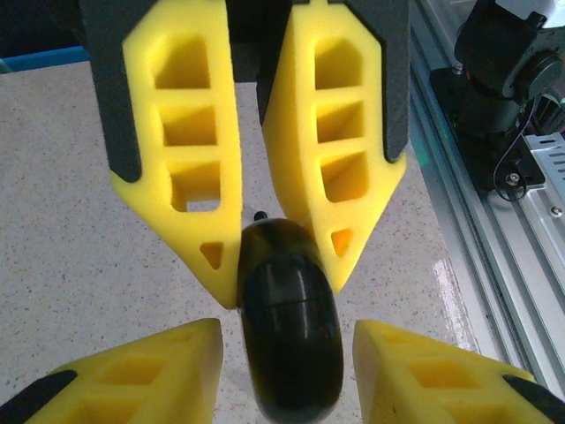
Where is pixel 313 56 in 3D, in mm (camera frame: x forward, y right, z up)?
(70, 6, 31)

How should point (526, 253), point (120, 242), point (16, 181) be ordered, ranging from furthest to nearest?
1. point (16, 181)
2. point (120, 242)
3. point (526, 253)

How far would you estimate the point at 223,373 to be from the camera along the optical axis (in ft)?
1.034

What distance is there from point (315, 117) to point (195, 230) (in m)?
0.034

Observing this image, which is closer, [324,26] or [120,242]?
[324,26]

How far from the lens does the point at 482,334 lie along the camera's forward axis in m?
0.308

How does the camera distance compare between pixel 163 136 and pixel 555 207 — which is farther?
pixel 555 207

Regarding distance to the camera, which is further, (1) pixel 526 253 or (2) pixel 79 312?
(2) pixel 79 312

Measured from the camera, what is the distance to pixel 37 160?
1.576 ft

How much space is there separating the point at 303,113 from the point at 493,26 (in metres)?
0.329

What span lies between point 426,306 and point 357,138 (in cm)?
29.4

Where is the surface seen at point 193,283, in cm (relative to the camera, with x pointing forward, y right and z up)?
(36.1, -9.3, -7.6)

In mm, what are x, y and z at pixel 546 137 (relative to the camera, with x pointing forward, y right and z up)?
(398, 310, 87)

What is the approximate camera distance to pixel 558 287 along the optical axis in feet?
1.039

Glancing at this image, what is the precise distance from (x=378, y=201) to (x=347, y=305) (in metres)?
0.273

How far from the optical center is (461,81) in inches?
17.73

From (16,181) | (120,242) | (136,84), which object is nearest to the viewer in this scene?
(136,84)

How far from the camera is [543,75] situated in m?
0.300

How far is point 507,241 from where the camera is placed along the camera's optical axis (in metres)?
0.344

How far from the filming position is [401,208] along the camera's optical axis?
14.79 inches

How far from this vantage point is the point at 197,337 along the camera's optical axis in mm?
77

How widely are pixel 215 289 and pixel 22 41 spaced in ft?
2.540
